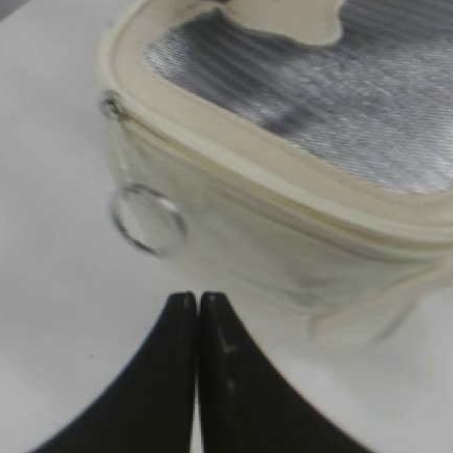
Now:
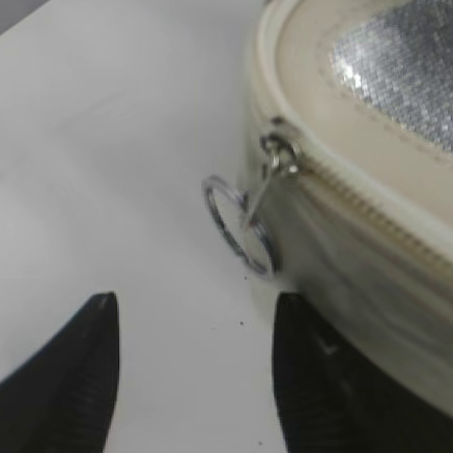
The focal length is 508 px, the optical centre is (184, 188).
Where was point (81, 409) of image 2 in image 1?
on the gripper
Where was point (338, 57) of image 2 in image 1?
[149, 55]
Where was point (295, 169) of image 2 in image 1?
[117, 115]
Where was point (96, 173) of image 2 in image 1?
[45, 160]
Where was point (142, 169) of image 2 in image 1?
[80, 154]
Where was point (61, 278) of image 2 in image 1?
[18, 238]
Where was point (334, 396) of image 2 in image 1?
on the gripper
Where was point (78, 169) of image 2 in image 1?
[30, 158]
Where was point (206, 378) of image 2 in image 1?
[125, 298]
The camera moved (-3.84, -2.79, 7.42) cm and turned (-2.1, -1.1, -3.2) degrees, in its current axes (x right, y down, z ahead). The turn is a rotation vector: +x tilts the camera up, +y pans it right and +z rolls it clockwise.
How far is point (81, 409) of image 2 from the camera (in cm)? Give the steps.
In image 1: it moves with the camera, so can't triangulate
Depth ≈ 8.6 cm
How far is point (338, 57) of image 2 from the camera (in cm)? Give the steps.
In image 1: (149, 55)
Lens distortion: small
With the camera's turn undone = (149, 55) rotated by (2.1, 1.1, 3.2) degrees = (167, 34)
Parallax in x = 167 − 338 = -171 px
Pixels from centre = 167 − 184 = -17 px
Depth = (focal length × move right − pixels from centre × move ahead) ÷ parallax = (508 × (-3.84) − (-17) × 7.42) ÷ (-171) = (-1950.72 − (-126.14)) ÷ (-171) = -1824.58 ÷ (-171) = 10.7 cm
